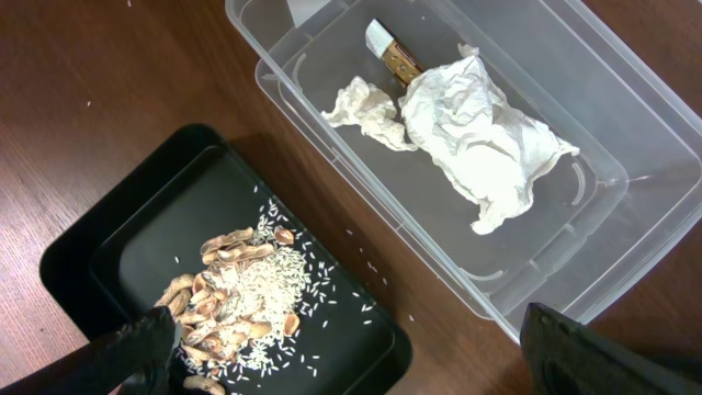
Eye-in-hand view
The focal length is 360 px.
Query: What distance separates pixel (359,350) from the camera?
Result: About 12.4 in.
Query: Estimate the distance between the camera and pixel (426,268).
Result: About 12.7 in.
Query: Pixel (74,36) is how far from pixel (359,350)?
Result: About 16.4 in.
Query: What is the direct line distance between pixel (144,288) and pixel (116,341)?
Result: About 11.5 in.
Query: how far is it pixel (338,222) to pixel (426,268)
Result: About 3.5 in.
Query: Looking at this photo, what's the depth of pixel (116,341)?
Result: About 2.9 in.
Query: Pixel (144,288) is how far from the camera?
Result: About 12.7 in.
